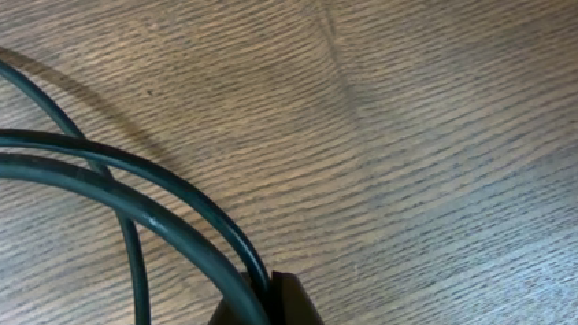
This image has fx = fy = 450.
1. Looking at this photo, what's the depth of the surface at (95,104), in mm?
It's about 141 mm away.
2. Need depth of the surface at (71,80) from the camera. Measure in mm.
The depth is 139 mm.
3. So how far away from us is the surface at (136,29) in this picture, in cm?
14.1 cm from the camera.
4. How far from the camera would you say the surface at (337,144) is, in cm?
Estimated at 15.8 cm.
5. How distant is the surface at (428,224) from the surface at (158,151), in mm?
I get 100 mm.
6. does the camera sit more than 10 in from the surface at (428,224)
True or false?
False.
